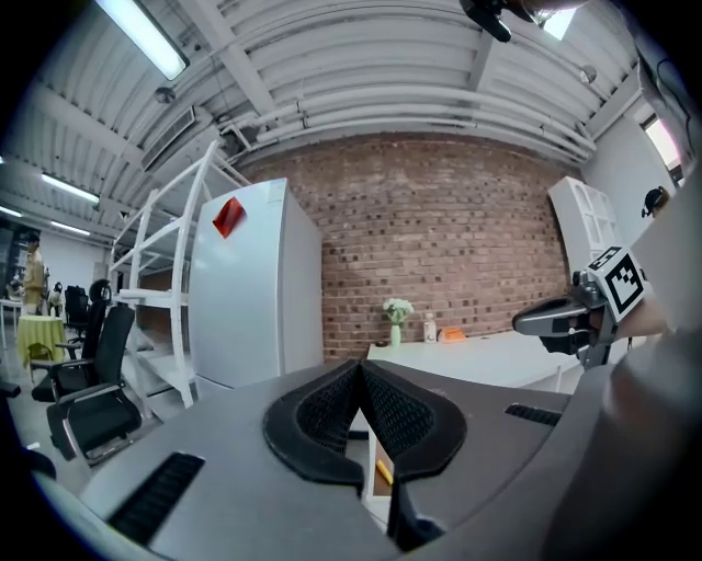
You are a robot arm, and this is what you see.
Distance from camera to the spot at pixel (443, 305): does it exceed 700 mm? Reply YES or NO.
YES
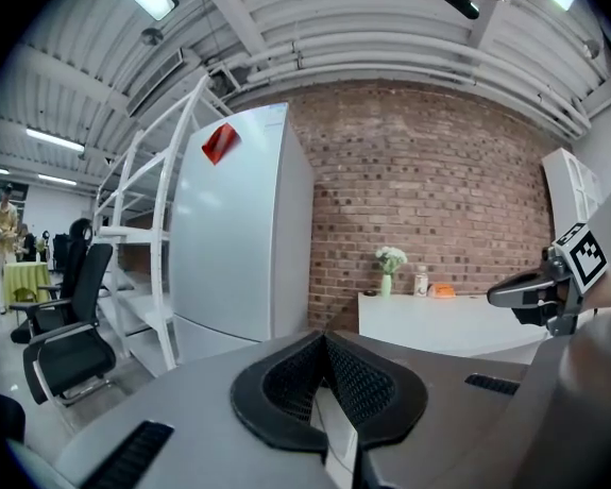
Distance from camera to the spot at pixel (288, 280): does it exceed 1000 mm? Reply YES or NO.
NO
